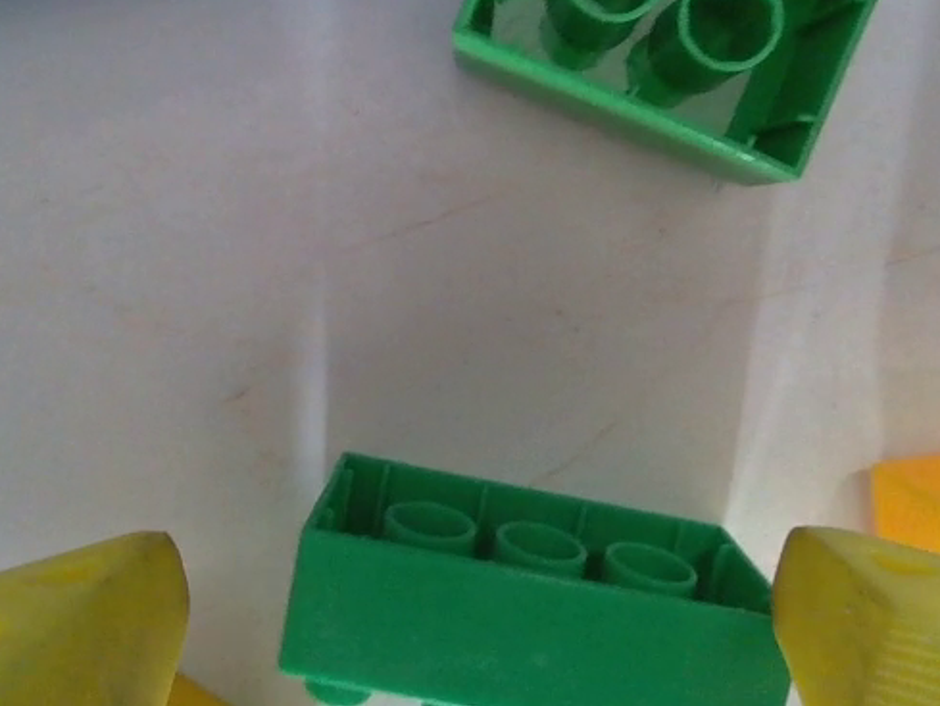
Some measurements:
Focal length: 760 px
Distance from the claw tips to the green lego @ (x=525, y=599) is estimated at 0.6 centimetres.
